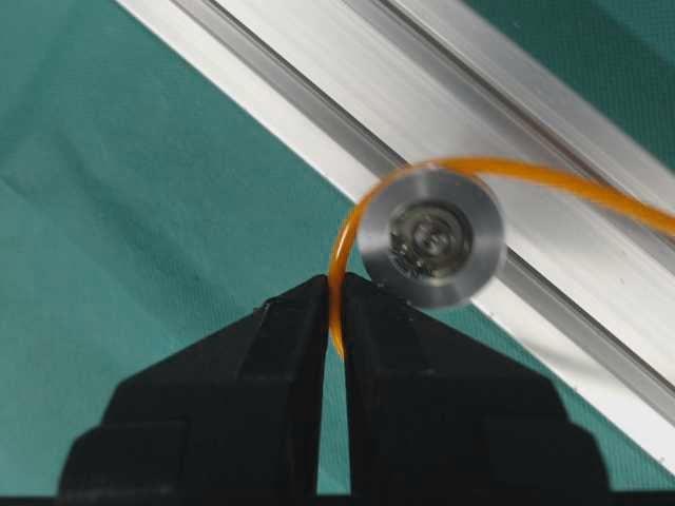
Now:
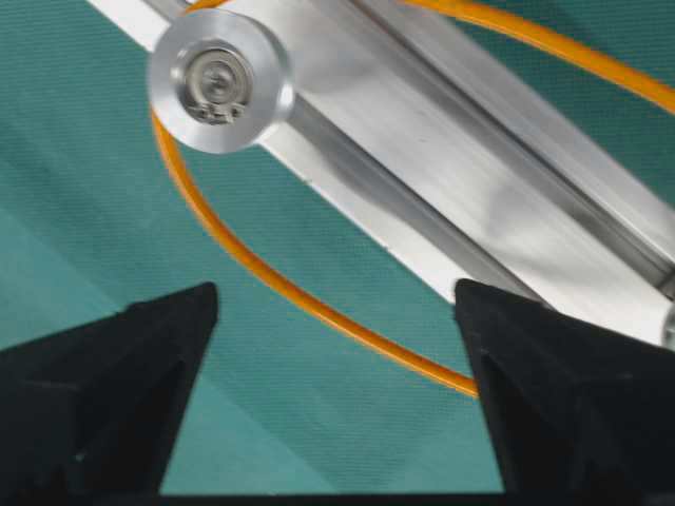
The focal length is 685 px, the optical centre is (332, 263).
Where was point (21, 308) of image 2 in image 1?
hidden
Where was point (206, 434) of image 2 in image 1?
out of view
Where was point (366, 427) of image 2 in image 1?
out of view
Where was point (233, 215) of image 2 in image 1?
hidden
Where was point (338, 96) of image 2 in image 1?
[528, 231]
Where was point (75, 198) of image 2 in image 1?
[225, 308]
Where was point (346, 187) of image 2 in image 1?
[531, 322]
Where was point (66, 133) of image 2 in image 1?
[220, 244]
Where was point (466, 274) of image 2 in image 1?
[661, 419]
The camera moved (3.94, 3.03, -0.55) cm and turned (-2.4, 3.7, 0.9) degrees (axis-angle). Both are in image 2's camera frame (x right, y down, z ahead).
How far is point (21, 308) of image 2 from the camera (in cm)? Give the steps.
Match in image 1: hidden, so can't triangulate
Depth: about 26.5 cm
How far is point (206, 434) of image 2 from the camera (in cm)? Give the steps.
Match in image 1: out of view, so can't triangulate
Depth: about 26.3 cm
